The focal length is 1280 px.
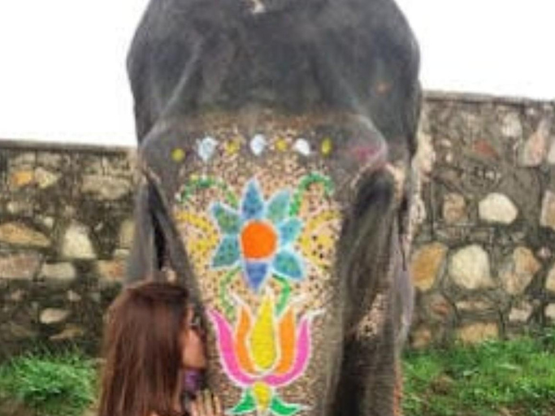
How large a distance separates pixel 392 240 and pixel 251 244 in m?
0.59

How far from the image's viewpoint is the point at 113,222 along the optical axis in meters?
6.61

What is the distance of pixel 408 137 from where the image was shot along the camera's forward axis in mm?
3056

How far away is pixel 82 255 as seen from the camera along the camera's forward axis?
6591 mm

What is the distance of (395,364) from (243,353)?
2.69 ft

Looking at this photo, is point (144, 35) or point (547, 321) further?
point (547, 321)

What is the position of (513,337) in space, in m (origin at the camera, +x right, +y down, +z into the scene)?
(1.24, 0.68, 6.77)

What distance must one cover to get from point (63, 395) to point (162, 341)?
3366 millimetres

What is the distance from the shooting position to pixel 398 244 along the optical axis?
313cm

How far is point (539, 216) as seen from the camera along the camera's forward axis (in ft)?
22.2

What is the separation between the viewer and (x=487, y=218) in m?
6.73

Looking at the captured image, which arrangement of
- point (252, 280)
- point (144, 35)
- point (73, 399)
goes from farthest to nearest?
point (73, 399), point (144, 35), point (252, 280)

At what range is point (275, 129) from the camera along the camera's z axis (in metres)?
2.58

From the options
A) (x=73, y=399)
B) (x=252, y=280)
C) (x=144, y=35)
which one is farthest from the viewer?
(x=73, y=399)

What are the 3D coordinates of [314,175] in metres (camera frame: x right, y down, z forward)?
(0.07, -0.07, 2.55)

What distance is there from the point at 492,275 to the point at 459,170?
589 mm

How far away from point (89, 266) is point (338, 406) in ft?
12.1

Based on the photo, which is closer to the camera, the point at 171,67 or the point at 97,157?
the point at 171,67

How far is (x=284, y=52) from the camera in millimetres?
2654

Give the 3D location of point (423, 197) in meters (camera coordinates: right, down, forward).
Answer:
(0.76, -0.05, 6.63)

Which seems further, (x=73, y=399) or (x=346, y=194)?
(x=73, y=399)

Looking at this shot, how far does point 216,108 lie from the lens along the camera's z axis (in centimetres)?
262

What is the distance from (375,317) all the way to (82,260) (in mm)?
3815
